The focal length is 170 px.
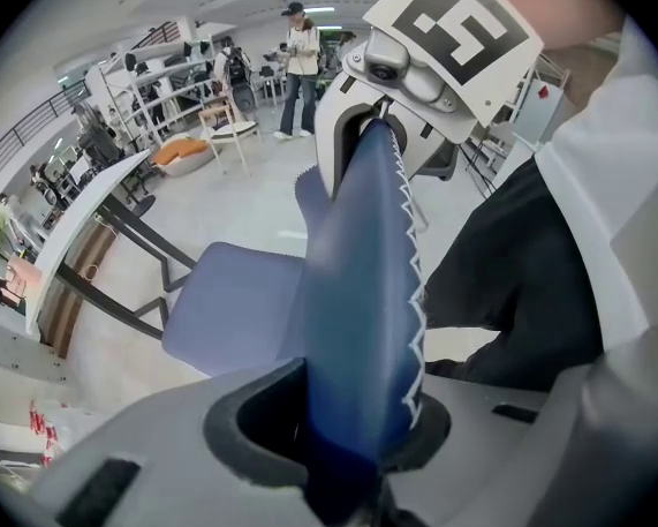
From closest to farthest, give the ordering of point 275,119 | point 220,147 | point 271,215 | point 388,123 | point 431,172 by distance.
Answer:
point 388,123 < point 431,172 < point 271,215 < point 220,147 < point 275,119

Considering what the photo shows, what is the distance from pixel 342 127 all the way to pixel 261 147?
2429 millimetres

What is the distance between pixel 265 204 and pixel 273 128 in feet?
6.506

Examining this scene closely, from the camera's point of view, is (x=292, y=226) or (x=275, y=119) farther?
(x=275, y=119)

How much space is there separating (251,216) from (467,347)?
66.02 inches

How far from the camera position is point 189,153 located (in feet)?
5.108

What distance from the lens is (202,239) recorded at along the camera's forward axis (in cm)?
112.3

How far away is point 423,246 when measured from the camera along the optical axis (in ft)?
3.613

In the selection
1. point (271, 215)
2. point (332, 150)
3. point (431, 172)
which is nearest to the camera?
point (332, 150)

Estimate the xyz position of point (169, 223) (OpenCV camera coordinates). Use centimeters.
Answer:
(-145.0, -39.5, 123.7)

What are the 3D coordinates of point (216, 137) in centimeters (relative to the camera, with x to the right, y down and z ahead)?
(-101.7, -117.6, 123.6)

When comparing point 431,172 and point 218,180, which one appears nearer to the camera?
point 431,172

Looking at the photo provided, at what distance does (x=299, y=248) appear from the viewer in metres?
1.093

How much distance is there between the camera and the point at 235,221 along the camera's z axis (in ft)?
3.970

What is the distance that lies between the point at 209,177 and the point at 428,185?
2264 mm

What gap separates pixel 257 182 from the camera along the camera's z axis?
147.8cm

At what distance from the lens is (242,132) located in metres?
1.216

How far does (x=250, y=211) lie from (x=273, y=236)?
0.357 meters

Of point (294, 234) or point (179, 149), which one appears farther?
point (179, 149)

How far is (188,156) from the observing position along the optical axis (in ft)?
5.106

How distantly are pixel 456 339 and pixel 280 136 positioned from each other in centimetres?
279.8

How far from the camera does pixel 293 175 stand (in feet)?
5.029

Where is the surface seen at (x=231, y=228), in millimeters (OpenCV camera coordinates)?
(-721, -264, 1173)
